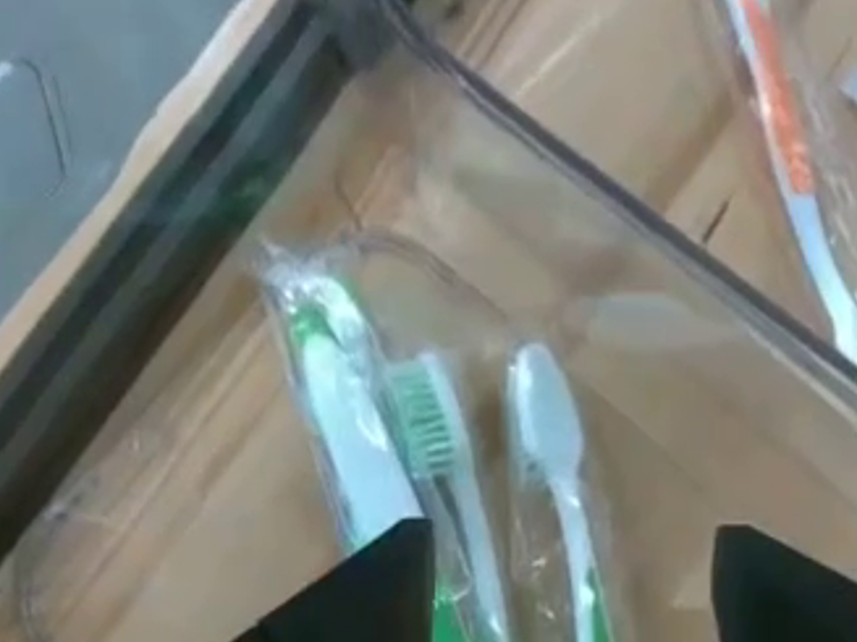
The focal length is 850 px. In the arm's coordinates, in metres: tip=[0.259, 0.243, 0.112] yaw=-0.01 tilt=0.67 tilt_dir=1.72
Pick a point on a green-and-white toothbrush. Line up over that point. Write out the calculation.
Green-and-white toothbrush: pixel (546, 433)
Going straight down, the gripper lands at: (600, 629)
Error right in the image ~ -0.010 m
Error up in the image ~ 0.044 m
Image right, in the arm's axes = (cos(yaw), sin(yaw)) = (cos(-0.01), sin(-0.01)) = (1.000, -0.010)
Image up, in the arm's axes = (-sin(yaw), cos(yaw)) = (0.010, 1.000)
Move = error right * image right + error up * image up = -0.010 * (1.000, -0.010) + 0.044 * (0.010, 1.000) = (-0.010, 0.044) m
Target = tip + move = (0.259, 0.243) + (-0.010, 0.044) = (0.249, 0.287) m
Distance to move = sqrt((-0.010)**2 + 0.044**2) = 0.045 m
Lined up already (within 0.02 m)? 0.045 >= 0.02, so no
